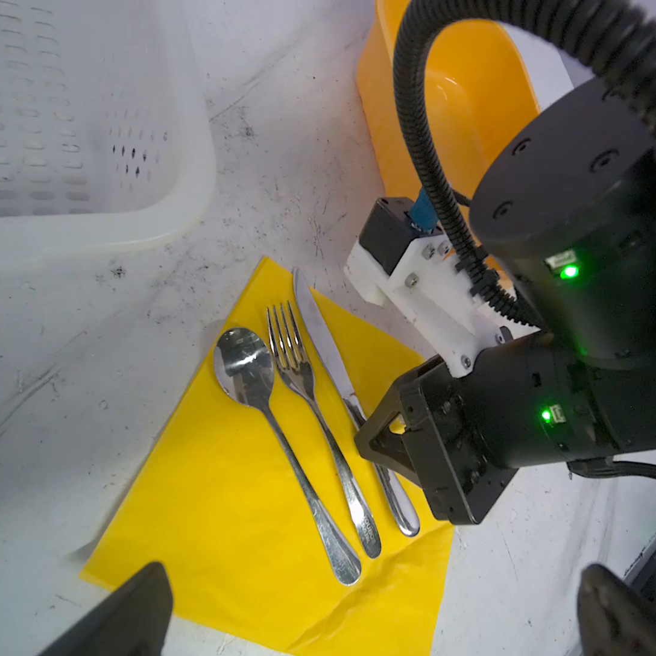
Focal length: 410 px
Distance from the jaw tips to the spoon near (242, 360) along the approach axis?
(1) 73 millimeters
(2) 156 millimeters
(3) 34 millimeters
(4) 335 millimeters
2
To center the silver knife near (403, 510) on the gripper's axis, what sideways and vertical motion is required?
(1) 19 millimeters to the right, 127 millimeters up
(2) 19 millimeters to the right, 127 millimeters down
2
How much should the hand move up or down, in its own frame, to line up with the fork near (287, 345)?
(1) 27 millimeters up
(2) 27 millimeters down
2
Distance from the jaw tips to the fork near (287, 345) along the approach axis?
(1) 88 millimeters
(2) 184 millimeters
2
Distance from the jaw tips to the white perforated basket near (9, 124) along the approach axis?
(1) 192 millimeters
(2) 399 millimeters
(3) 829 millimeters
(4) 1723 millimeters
1
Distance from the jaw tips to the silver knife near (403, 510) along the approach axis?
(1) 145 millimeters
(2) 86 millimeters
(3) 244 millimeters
1
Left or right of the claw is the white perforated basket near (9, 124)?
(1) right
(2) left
2
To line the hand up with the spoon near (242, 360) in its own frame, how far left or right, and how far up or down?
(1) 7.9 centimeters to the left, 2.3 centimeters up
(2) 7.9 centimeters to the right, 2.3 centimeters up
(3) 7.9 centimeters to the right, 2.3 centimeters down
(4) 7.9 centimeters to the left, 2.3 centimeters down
4
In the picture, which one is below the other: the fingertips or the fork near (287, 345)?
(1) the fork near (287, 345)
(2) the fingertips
2
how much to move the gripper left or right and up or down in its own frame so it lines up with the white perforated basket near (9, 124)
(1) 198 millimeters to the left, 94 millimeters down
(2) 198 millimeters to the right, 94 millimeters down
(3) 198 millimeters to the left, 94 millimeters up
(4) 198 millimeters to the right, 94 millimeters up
3
